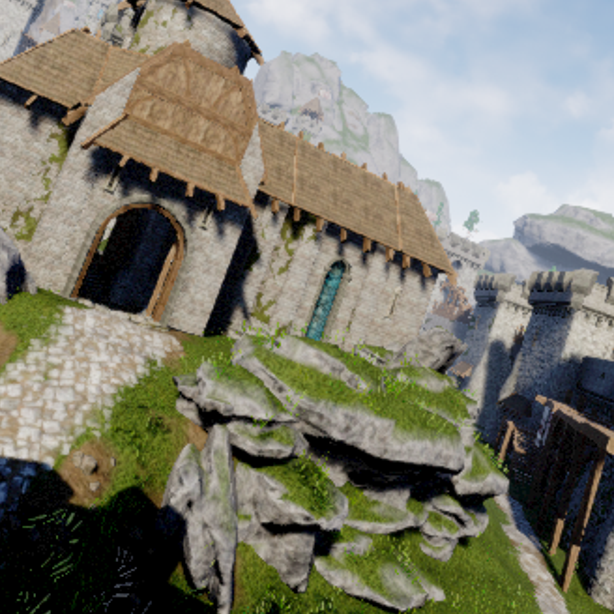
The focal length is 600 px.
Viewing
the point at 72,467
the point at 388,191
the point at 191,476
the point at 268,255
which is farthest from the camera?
the point at 388,191

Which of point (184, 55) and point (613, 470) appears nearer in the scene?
point (184, 55)

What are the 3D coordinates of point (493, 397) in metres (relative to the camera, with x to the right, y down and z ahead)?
(20.92, 9.52, 73.34)

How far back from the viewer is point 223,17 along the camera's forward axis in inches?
871

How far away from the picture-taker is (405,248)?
28.2 m

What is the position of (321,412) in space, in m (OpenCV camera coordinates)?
(0.29, 2.61, 16.66)

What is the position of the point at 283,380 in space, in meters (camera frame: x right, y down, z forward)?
(-0.72, 1.86, 17.08)

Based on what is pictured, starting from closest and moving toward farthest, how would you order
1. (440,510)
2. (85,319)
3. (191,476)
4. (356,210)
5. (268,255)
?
(191,476), (85,319), (440,510), (268,255), (356,210)

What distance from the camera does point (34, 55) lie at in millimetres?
19532

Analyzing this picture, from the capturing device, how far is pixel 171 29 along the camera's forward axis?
21800 millimetres

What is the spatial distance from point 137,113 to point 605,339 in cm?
4684

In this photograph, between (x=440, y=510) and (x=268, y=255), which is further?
(x=268, y=255)

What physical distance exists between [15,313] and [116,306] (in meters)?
11.0

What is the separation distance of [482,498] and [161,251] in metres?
17.1

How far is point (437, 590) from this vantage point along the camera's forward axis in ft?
62.0

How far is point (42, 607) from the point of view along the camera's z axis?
34.3 ft

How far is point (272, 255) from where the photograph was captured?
25407 mm

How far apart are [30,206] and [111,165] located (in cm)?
406

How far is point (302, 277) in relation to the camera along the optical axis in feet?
85.6

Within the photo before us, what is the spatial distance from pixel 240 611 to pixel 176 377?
5551mm

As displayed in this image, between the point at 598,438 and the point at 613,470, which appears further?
the point at 613,470

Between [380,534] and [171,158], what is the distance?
13.0m

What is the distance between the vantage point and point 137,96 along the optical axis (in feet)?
60.7
